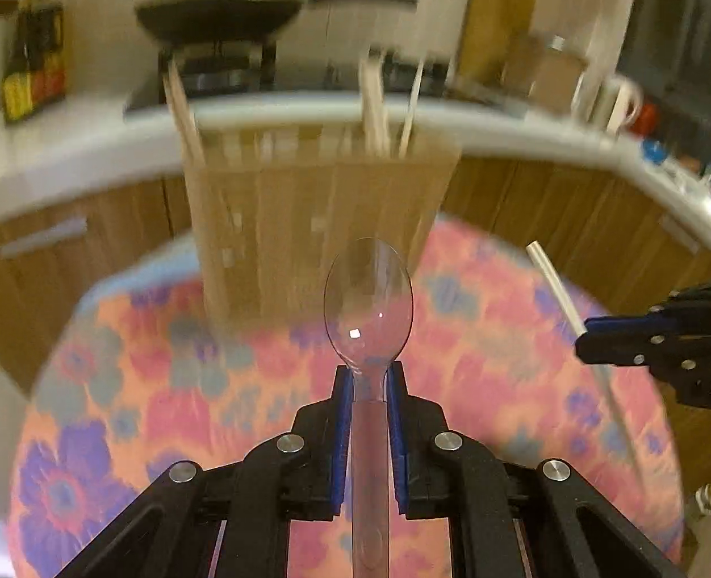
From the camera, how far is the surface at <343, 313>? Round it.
Looks like 14 centimetres.
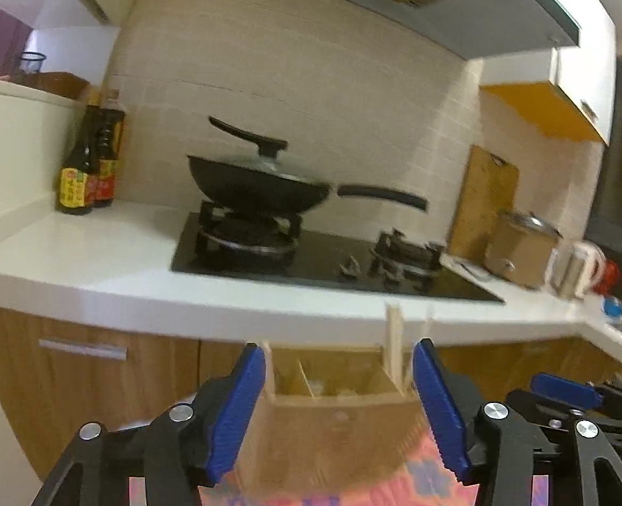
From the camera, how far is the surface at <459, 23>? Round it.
Looks like 76 centimetres.
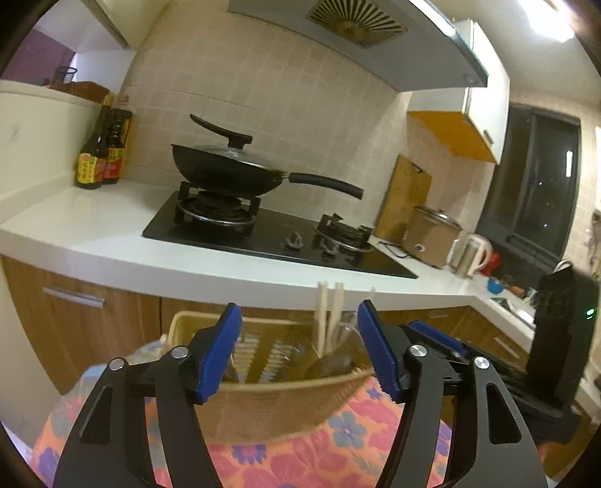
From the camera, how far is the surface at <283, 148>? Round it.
Looks like 85 centimetres.
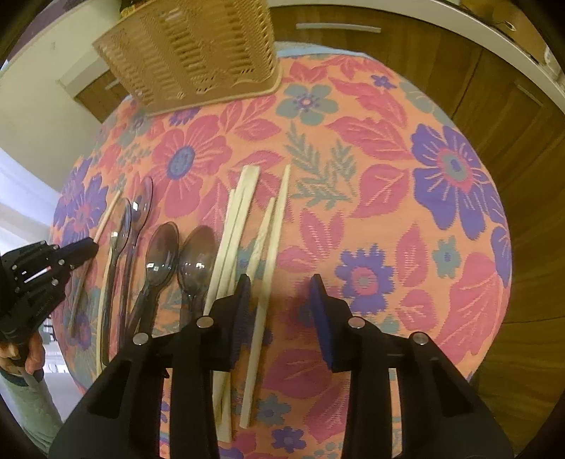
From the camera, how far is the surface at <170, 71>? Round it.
Looks like 16 centimetres.
